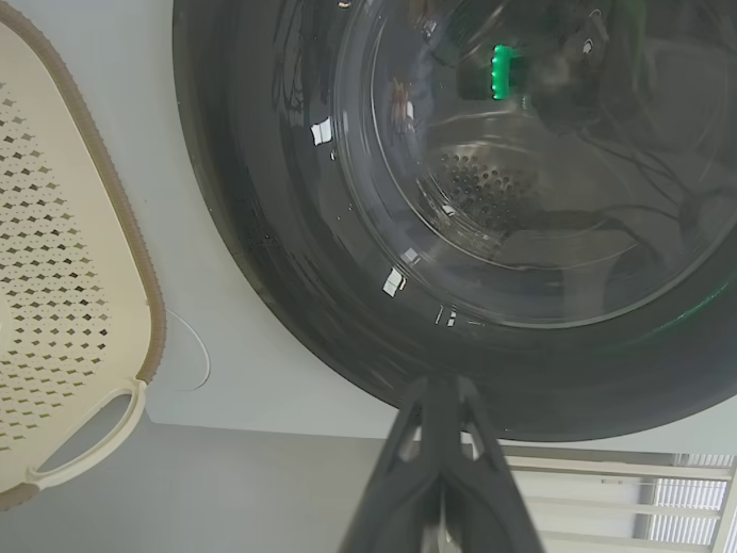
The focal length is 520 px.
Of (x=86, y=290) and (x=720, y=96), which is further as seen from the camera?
(x=86, y=290)

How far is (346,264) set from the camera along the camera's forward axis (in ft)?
1.285

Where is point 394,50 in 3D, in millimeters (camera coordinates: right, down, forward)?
(19, -154, 361)

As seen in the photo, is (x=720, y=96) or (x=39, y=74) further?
(x=39, y=74)

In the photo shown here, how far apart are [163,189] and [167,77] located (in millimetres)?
89

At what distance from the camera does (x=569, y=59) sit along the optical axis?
32.4 cm

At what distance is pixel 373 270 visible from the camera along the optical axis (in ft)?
1.300

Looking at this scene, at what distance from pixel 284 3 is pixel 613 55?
0.205m

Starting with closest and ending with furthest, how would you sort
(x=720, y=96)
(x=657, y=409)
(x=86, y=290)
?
(x=720, y=96)
(x=657, y=409)
(x=86, y=290)

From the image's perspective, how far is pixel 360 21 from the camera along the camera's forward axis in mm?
350

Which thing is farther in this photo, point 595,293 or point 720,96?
point 595,293

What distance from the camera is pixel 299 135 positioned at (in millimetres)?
361

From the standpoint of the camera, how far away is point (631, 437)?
421 millimetres

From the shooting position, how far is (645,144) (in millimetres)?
320

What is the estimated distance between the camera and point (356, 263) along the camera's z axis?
394mm

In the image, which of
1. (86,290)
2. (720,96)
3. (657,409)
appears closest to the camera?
(720,96)

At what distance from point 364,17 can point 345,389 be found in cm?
31.3

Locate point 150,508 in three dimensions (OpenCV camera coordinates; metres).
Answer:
(-0.247, 0.268, 0.624)

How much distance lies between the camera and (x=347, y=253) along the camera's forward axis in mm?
391

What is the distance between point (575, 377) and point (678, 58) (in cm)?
22.8

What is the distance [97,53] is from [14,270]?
0.192 m

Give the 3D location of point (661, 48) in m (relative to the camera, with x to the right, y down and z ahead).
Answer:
(0.180, -0.142, 0.298)

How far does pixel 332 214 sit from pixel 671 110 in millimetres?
238
